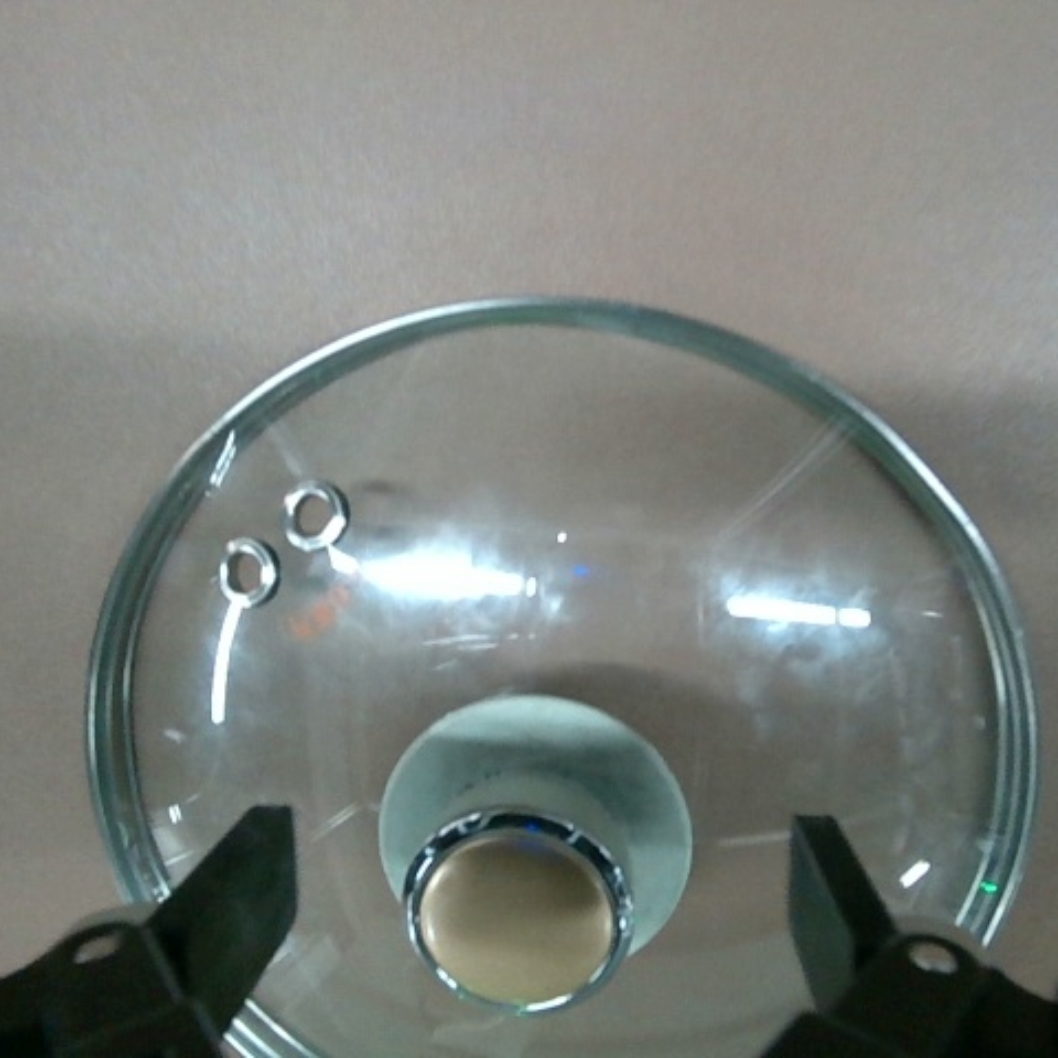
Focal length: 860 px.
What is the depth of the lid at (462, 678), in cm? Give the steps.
Physical size ≈ 24.0 cm
Endpoints: (91, 678), (1028, 678)
Apparent size = 1028 − 91 = 937 px
Depth = focal length × physical size ÷ apparent size = 860 × 24.0 ÷ 937 = 22.0 cm
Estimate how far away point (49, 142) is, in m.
0.196
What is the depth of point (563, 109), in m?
0.191
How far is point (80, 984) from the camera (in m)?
0.098
